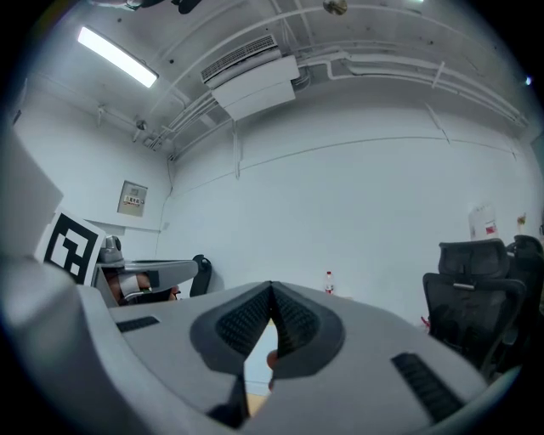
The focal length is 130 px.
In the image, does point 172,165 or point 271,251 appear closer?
point 271,251

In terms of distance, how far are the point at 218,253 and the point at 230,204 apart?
0.59m

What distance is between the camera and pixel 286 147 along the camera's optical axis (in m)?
1.33

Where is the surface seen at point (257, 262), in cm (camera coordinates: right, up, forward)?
(-15.0, -43.5, 119.0)

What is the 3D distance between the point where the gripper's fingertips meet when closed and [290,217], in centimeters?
106.4

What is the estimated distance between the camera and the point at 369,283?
81.2cm

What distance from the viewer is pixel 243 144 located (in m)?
1.60

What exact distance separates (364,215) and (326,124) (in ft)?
3.55

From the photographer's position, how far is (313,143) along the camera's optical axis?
1224 millimetres

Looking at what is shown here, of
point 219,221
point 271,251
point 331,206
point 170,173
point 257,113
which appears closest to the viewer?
point 331,206

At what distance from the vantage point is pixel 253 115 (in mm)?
1681

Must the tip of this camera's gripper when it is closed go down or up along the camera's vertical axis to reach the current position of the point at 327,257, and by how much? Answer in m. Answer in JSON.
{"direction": "down", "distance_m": 0.274}

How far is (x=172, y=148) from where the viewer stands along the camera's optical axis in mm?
1987

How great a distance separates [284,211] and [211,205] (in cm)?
98.8

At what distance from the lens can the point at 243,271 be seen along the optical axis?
1228mm

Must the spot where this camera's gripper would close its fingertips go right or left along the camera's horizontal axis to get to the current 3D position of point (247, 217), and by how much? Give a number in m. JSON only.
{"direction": "left", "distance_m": 0.262}

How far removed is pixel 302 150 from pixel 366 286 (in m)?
1.40

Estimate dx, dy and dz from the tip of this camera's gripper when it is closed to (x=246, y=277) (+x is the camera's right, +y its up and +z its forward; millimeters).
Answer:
(-260, -554, 1097)

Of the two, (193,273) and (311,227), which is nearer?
(193,273)

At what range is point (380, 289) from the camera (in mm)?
766

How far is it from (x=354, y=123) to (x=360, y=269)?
1480 millimetres

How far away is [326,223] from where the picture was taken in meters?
1.03

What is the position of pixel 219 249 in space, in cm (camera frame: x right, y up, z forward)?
(-61.6, -37.2, 138.4)

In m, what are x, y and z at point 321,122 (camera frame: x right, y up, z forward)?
(0.556, 1.090, 1.238)

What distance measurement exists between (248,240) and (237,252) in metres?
0.18

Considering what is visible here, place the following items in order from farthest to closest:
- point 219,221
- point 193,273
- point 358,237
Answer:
point 219,221
point 358,237
point 193,273
